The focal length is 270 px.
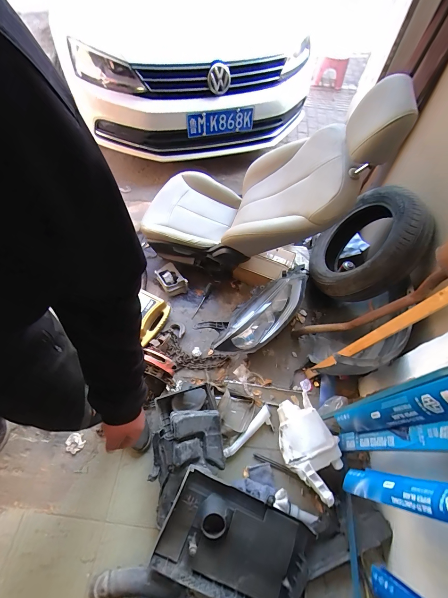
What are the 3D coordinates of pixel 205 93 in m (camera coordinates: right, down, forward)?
(-0.104, -1.149, 1.504)

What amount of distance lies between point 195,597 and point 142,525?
280 millimetres

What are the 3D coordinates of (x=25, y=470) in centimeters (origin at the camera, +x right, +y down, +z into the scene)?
(-79.1, 68.2, 107.0)

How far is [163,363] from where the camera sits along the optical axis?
1.137 meters

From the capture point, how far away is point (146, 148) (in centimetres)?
168.1

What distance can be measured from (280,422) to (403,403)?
0.608 metres

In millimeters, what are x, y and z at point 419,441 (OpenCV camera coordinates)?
(415, 302, 570)

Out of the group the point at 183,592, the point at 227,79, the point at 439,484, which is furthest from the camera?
the point at 227,79

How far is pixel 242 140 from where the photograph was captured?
1.764m

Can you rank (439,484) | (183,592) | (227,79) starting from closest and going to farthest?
1. (439,484)
2. (183,592)
3. (227,79)

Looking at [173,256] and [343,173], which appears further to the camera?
[173,256]

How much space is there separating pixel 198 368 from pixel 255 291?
0.459m

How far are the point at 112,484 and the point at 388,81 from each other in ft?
5.467

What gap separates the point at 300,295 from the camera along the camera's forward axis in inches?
52.20

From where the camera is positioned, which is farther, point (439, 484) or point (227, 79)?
point (227, 79)

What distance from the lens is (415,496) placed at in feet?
1.698

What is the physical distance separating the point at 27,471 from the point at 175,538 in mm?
663

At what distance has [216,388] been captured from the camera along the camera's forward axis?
1200 mm

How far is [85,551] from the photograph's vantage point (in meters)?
0.951

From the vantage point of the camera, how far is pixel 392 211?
4.016 ft

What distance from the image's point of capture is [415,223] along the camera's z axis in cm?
104.8

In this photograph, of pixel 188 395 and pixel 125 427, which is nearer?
pixel 125 427

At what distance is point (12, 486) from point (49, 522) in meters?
0.210
